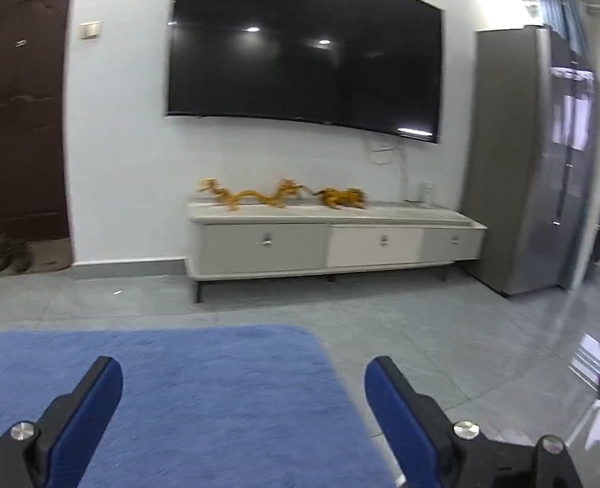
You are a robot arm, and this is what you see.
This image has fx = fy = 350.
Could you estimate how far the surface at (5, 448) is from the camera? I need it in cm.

It's 4.8 centimeters away.

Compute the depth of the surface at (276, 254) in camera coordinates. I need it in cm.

It's about 157.8 centimeters away.

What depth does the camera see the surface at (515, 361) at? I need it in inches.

53.3 inches or so.

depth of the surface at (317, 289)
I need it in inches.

That's 71.1 inches.

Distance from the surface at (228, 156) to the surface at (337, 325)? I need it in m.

I'd say 0.950 meters.

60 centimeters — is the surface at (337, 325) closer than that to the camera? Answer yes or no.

no

